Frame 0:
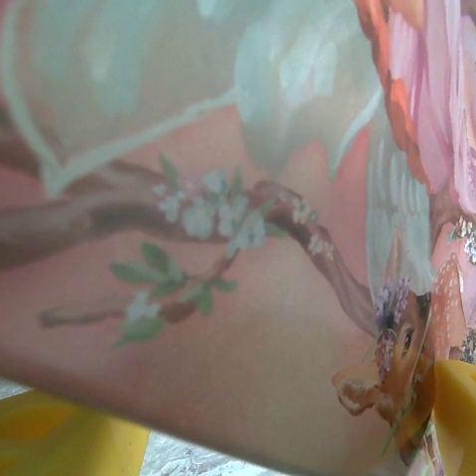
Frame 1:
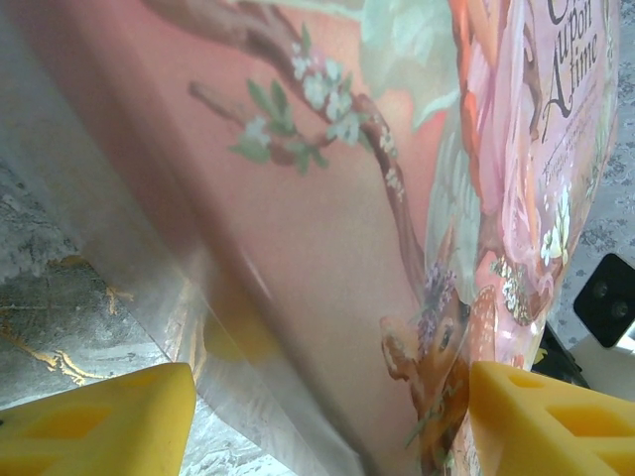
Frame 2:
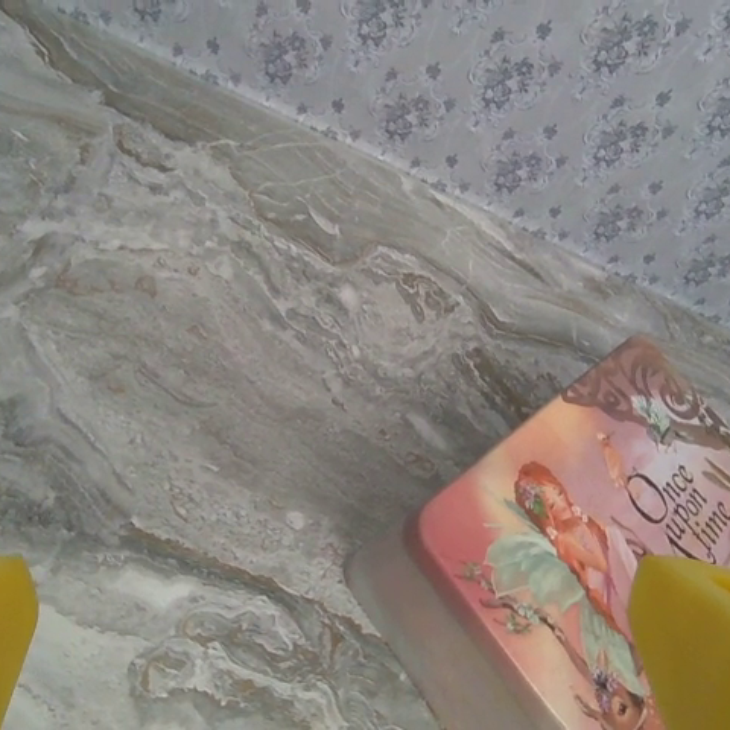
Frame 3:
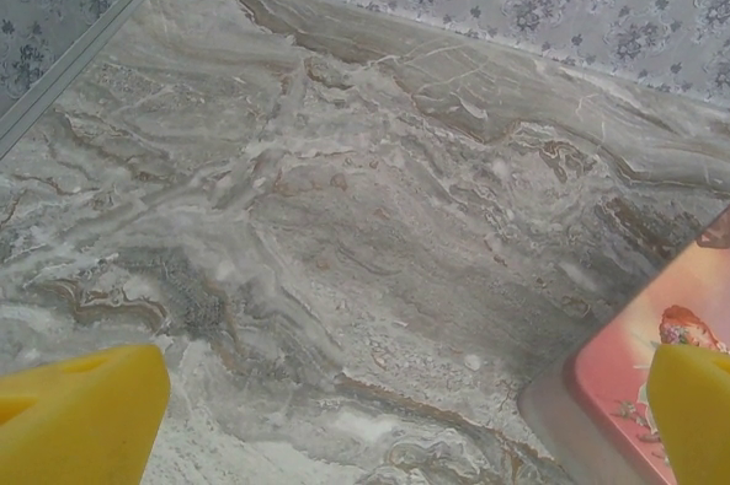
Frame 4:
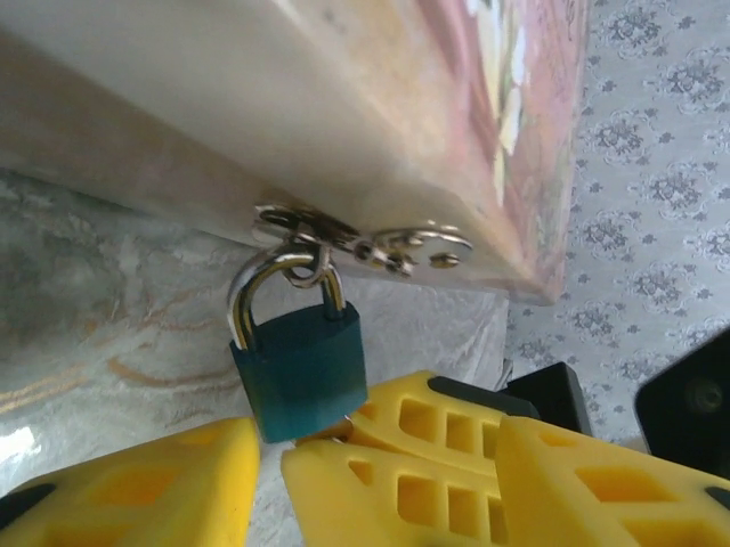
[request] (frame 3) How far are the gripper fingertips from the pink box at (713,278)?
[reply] approximately 270 millimeters
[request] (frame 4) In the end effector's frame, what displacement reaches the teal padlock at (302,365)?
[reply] 14 millimeters to the left, 20 millimeters up, 1 millimeter back
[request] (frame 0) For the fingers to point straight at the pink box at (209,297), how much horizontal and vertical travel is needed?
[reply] 10 millimeters to the left, 46 millimeters up
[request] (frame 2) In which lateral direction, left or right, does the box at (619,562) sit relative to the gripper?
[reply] right
